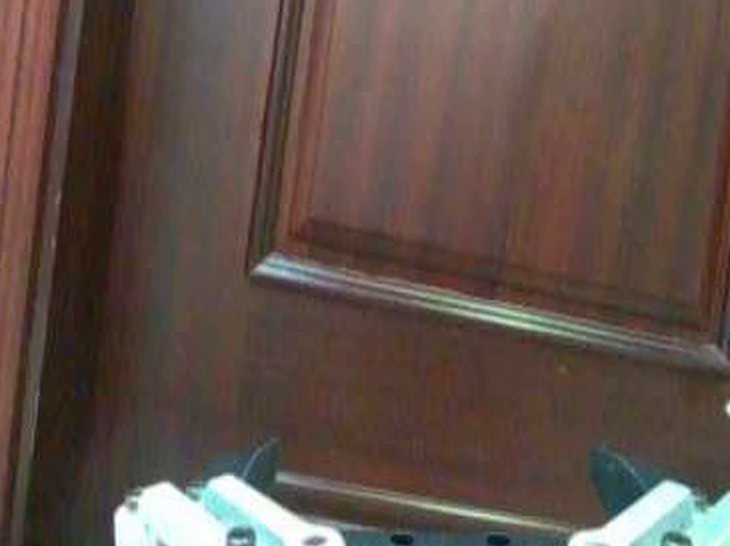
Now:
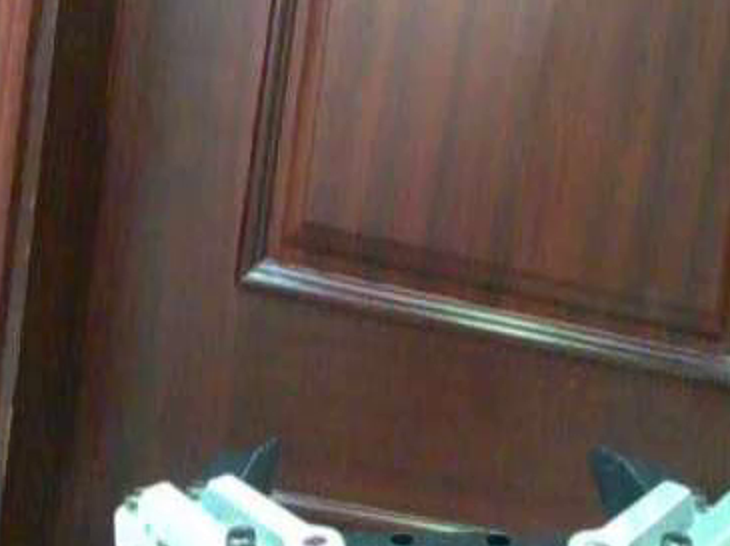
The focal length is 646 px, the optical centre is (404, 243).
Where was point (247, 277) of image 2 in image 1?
[255, 270]
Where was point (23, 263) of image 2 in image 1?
[48, 256]
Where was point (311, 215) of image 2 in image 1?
[315, 211]
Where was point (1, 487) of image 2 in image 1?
[28, 465]
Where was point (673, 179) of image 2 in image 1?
[659, 176]
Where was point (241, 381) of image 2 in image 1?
[250, 368]
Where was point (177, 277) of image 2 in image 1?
[189, 269]
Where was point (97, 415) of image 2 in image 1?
[113, 400]
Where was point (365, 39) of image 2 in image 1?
[367, 43]
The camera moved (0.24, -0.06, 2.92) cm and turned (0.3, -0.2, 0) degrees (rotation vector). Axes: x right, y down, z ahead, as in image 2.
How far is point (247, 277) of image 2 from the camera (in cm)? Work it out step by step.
Match in image 1: (255, 270)
Lens distortion: small, but non-square pixels can throw off triangulation
Estimated depth ≈ 51.9 cm
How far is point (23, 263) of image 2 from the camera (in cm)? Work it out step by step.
Match in image 1: (48, 256)
Lens distortion: small
Corrected for the turn = (48, 256) rotated by (-0.3, 0.2, 0) degrees = (51, 259)
Parallax in x = 51 − 23 = 28 px
Pixels from centre = 51 − 404 = -353 px
Depth = (focal length × move right − pixels from centre × move ahead) / parallax = (646 × 0.24 − (-353) × 2.92) / 28 = (155.04 − (-1030.76)) / 28 = 1185.8 / 28 = 42.4 cm
